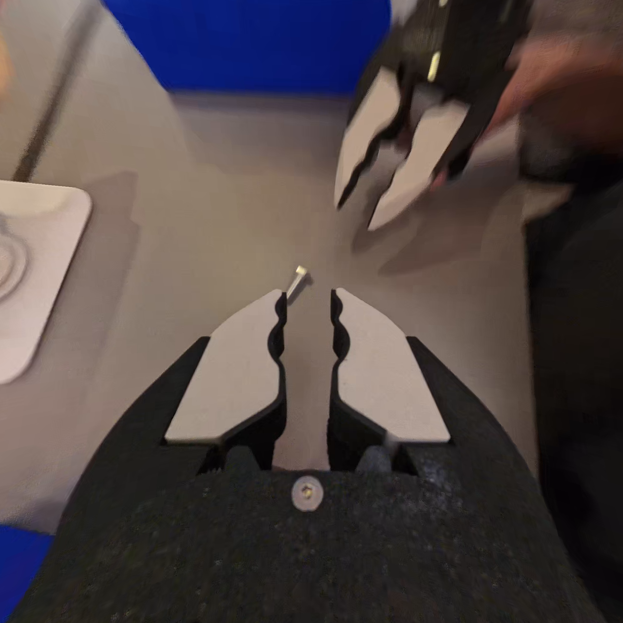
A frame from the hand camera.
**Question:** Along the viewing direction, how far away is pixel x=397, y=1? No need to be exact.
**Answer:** Pixel x=397, y=1 sits about 14 inches away.

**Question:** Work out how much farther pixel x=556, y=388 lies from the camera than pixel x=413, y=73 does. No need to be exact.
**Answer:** Pixel x=556, y=388 sits 2 inches further back.

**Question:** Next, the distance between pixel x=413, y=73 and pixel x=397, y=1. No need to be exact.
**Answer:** roughly 13 inches

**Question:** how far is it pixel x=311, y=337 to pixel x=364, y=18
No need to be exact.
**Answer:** About 12 inches, straight-line.

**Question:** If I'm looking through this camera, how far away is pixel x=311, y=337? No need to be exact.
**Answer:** Roughly 10 inches.

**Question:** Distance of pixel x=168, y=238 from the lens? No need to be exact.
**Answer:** It's roughly 12 inches from the lens.

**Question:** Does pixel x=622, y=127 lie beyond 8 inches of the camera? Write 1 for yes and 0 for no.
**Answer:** 1

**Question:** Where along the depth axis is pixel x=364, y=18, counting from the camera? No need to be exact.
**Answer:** I'd say 10 inches.

